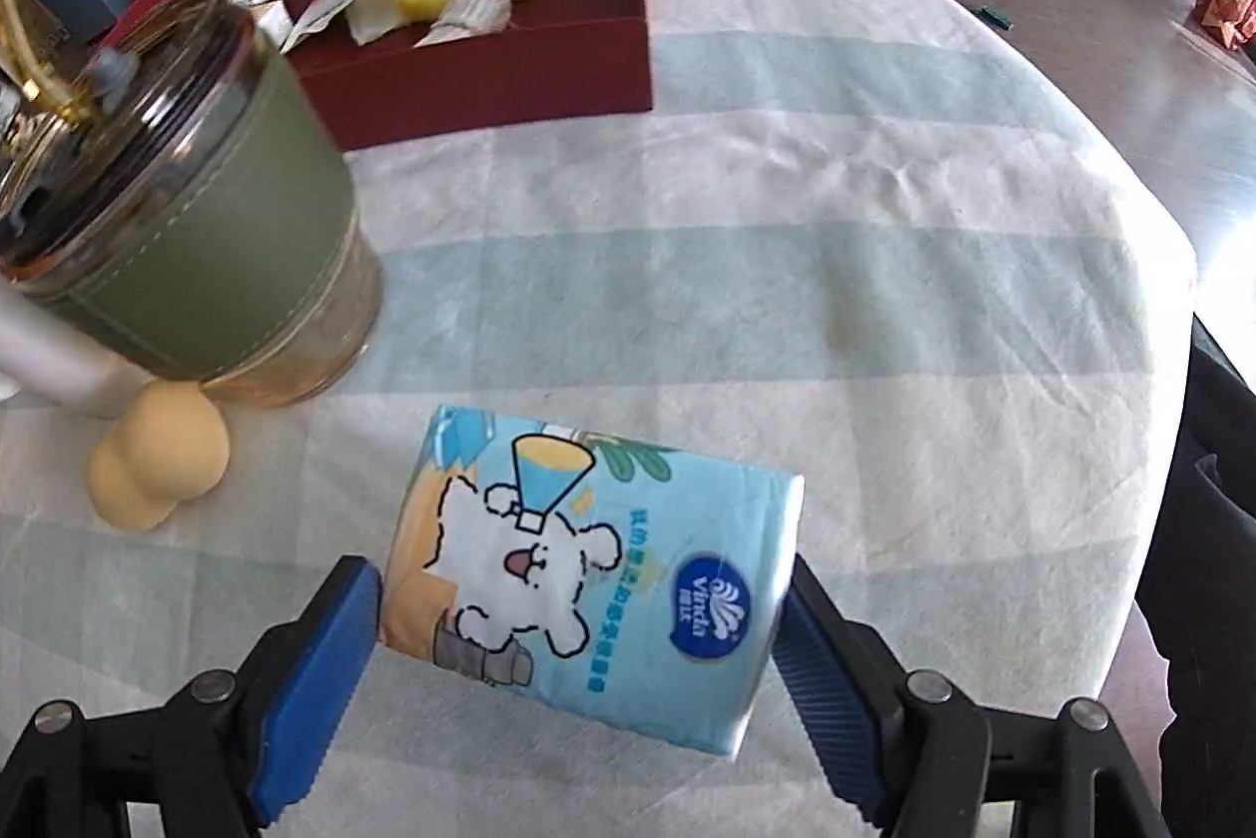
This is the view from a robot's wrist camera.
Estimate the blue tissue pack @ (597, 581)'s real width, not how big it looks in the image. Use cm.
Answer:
5.1 centimetres
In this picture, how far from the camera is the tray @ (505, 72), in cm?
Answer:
18.6 centimetres
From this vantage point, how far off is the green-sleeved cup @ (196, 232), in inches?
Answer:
4.1 inches
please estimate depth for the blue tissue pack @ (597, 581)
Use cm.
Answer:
10.4 centimetres
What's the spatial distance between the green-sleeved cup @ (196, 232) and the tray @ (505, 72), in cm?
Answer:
12.6 centimetres
